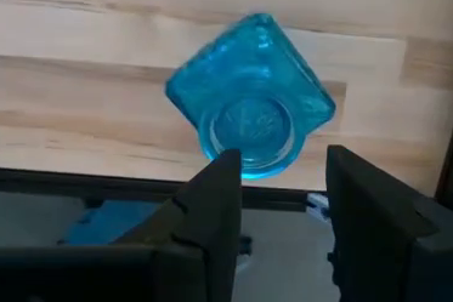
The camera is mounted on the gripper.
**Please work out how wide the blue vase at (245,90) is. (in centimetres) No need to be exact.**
Just about 6 cm.

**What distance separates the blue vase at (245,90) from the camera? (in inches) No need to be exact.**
7 in.

